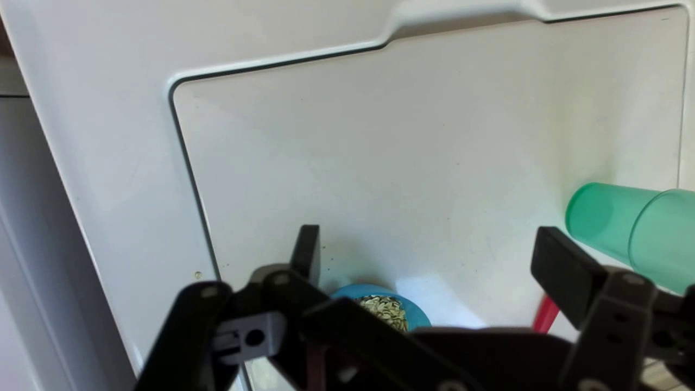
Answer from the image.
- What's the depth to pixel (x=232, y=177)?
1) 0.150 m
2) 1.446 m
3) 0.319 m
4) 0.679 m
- 3) 0.319 m
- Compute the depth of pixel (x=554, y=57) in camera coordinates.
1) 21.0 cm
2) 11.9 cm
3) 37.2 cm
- 3) 37.2 cm
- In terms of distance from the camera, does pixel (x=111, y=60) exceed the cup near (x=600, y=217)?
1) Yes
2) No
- 2) No
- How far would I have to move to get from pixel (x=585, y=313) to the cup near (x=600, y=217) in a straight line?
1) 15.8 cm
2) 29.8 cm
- 2) 29.8 cm
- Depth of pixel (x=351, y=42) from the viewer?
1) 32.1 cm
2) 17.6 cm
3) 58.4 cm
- 1) 32.1 cm
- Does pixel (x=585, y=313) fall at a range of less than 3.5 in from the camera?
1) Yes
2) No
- 2) No
